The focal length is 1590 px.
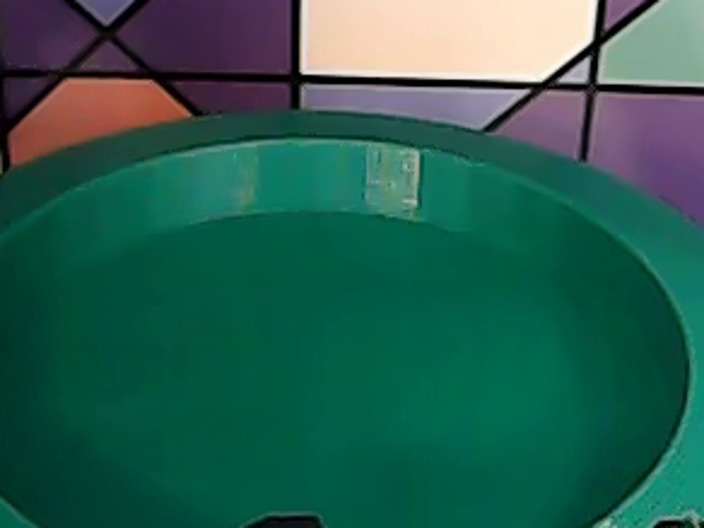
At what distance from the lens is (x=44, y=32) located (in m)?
0.302

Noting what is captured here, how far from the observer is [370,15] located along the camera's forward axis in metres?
0.300

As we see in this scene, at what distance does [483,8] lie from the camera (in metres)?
0.300

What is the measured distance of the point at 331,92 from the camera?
1.007ft

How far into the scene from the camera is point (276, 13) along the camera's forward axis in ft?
0.984

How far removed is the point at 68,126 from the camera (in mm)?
312

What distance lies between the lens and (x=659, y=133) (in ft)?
1.034

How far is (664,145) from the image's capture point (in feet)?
1.040

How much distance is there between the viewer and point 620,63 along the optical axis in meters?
0.307
